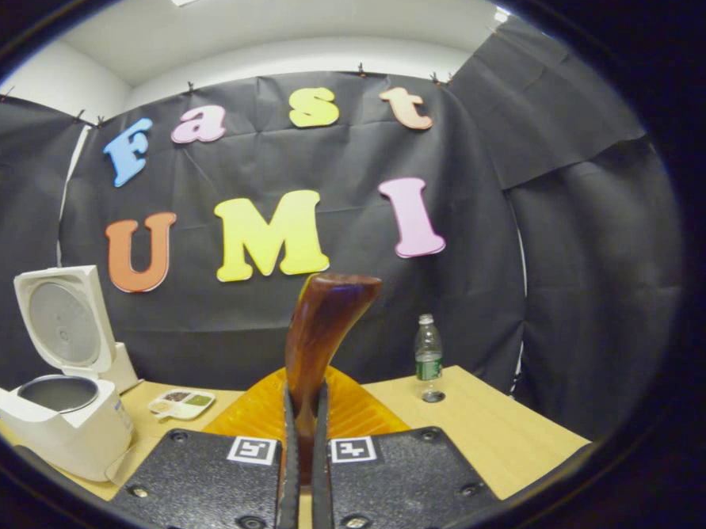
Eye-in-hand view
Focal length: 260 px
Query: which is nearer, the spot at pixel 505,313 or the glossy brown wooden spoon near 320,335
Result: The glossy brown wooden spoon near 320,335
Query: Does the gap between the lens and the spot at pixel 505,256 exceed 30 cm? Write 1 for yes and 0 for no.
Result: 1
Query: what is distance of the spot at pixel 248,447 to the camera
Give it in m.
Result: 0.056 m
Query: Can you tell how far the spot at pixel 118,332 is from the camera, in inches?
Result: 23.0 in
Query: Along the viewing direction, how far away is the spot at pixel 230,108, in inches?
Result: 31.3 in
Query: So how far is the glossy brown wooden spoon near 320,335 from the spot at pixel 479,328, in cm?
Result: 88.5 cm
